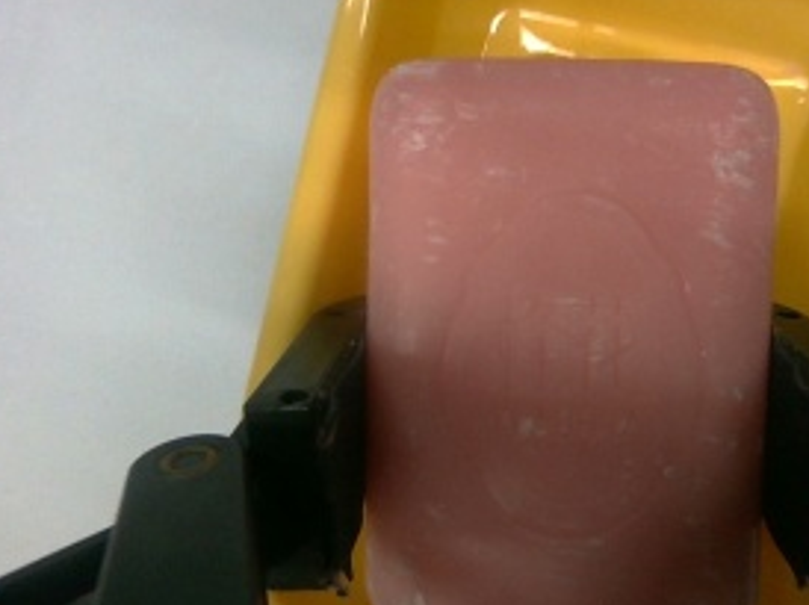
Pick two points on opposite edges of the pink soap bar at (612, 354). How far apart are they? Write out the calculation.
Physical size ≈ 4.4 cm
Opposite edges: (369, 349), (765, 358)
Size in pixels = sqrt((765 - 369)^2 + (358 - 349)^2) = 396 px
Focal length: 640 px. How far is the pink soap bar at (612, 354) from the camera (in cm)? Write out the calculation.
Depth = focal length * physical size / size in pixels = 640 * 4.4 / 396 = 7.1 cm
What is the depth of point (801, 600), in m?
0.082
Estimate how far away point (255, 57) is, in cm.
13.0
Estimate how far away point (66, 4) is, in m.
0.133
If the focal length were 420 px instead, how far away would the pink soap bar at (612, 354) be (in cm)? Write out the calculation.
Depth = focal length * physical size / size in pixels = 420 * 4.4 / 396 = 4.7 cm
